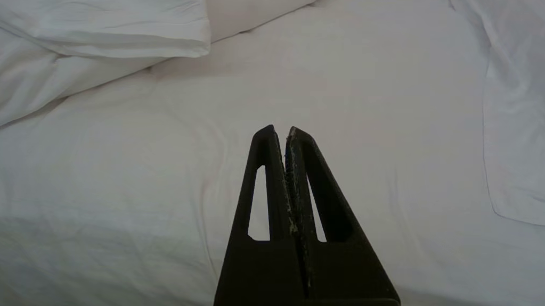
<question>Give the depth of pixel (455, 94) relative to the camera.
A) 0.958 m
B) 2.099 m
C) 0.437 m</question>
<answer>C)</answer>
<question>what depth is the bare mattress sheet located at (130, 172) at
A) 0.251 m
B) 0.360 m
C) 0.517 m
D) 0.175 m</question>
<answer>B)</answer>
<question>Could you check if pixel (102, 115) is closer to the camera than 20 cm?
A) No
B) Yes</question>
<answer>A)</answer>
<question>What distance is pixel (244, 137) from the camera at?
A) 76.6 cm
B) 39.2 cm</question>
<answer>B)</answer>
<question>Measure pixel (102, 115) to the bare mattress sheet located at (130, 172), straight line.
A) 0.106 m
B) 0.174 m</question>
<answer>A)</answer>
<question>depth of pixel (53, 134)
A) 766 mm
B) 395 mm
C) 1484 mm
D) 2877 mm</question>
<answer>B)</answer>
